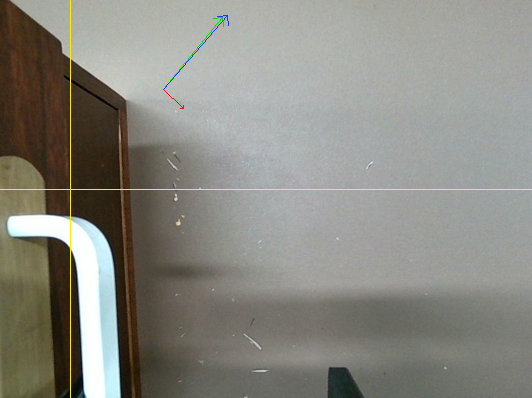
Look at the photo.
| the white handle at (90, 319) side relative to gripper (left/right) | Left. |
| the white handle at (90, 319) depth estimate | 4.7 inches. |
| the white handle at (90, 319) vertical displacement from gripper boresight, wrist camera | 1.6 inches up. |
